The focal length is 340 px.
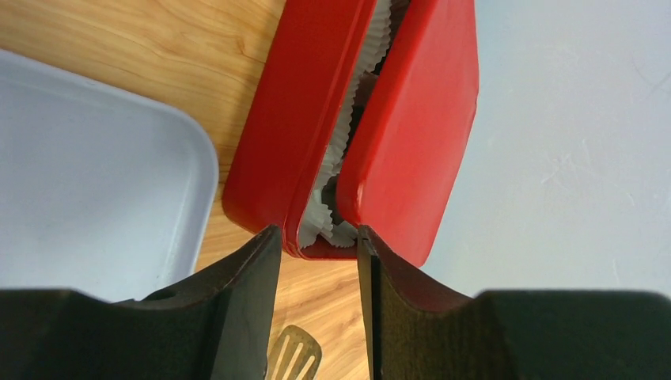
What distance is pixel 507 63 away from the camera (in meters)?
0.435

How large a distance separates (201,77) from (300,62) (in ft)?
0.166

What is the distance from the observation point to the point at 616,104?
1.228 feet

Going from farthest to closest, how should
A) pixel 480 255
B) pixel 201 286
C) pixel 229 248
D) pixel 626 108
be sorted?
pixel 480 255, pixel 626 108, pixel 229 248, pixel 201 286

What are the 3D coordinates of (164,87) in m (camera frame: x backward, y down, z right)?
(-0.156, -0.047, -0.077)

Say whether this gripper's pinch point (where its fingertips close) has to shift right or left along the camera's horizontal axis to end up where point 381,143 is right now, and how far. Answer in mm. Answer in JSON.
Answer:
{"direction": "right", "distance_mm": 30}

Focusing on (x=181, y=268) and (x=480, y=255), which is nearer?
(x=181, y=268)

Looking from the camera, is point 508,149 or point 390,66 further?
point 508,149

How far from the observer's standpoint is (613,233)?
1.253 feet

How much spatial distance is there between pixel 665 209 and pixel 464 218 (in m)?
0.207

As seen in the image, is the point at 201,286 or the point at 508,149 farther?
the point at 508,149

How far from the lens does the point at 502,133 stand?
445 millimetres

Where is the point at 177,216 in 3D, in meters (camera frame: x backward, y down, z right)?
(-0.176, 0.015, -0.080)

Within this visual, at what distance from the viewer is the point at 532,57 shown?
1.373 feet

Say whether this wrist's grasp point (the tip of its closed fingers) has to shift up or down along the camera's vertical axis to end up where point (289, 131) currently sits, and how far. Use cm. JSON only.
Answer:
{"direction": "up", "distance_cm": 4.9}

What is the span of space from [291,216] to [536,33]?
0.419 metres

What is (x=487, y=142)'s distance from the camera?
1.497 ft

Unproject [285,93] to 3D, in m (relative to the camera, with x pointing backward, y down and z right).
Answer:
(-0.182, -0.051, -0.025)

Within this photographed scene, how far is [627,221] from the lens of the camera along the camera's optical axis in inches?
14.74

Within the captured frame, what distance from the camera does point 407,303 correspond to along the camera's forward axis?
66 mm

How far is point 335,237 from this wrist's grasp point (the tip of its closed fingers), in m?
0.081

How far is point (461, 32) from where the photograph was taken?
229mm

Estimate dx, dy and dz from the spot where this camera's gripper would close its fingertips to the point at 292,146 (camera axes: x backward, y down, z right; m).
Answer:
(-0.024, -0.041, -0.014)

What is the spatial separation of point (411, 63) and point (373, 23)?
0.036 meters

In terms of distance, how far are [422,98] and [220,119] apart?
0.381 feet

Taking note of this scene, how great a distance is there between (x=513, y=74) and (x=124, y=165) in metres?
0.450

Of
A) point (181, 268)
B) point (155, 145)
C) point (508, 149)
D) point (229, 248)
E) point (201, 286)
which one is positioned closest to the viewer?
point (201, 286)
